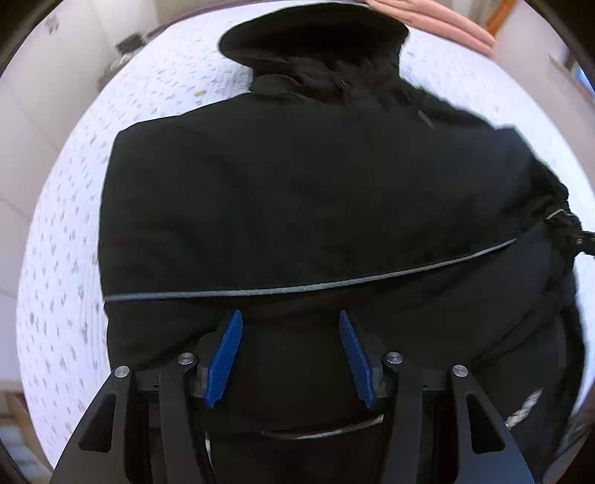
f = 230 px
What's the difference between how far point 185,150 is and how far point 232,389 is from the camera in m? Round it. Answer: about 0.05 metres
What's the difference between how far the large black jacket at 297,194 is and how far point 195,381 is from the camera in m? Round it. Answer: about 0.09 metres
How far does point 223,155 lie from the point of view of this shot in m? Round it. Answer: about 0.16 metres
